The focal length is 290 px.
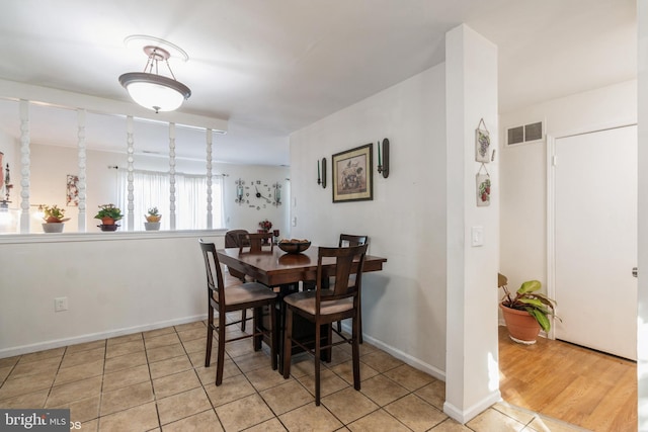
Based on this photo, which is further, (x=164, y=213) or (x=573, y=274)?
(x=164, y=213)

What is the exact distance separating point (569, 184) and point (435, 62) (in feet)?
5.77

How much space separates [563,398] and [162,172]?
6416mm

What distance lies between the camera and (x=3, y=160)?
3830 mm

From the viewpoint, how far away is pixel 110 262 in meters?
2.85

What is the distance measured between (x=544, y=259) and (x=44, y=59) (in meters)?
4.54

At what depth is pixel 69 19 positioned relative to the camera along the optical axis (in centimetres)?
170

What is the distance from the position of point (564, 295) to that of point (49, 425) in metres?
3.96

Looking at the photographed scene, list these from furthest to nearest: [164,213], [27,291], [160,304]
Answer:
[164,213] → [160,304] → [27,291]

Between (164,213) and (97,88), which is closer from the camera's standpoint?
(97,88)

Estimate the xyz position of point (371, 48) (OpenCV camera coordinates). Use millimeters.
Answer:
(317, -1133, 1982)

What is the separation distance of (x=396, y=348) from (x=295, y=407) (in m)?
1.04

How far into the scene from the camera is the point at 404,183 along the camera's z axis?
2.44m

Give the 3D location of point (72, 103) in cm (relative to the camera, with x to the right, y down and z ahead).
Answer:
(-235, -105, 275)

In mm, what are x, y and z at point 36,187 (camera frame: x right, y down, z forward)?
(-4574, -452, 4688)

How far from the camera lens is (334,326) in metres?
3.11

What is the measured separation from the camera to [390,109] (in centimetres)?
256

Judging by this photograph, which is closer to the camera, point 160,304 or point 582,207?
point 582,207

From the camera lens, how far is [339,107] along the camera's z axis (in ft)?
10.1

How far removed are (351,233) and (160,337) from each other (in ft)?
6.94

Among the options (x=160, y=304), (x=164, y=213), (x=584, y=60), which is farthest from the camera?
(x=164, y=213)

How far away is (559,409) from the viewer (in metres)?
1.81

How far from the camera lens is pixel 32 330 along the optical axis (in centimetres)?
254
